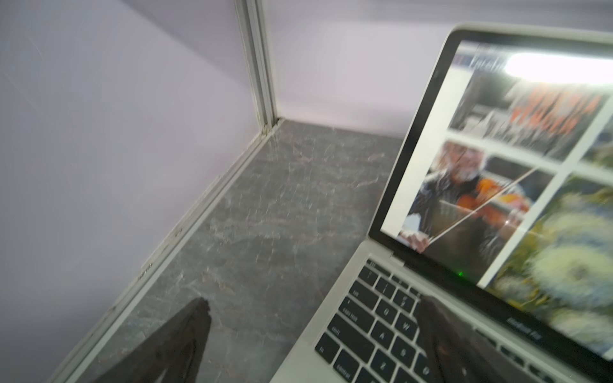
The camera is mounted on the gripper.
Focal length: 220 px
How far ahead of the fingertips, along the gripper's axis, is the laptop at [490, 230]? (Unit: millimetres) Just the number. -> 95
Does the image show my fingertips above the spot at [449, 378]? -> yes
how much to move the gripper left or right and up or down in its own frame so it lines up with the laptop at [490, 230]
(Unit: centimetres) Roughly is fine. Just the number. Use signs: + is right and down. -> [16, 3]
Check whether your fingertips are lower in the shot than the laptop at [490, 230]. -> yes
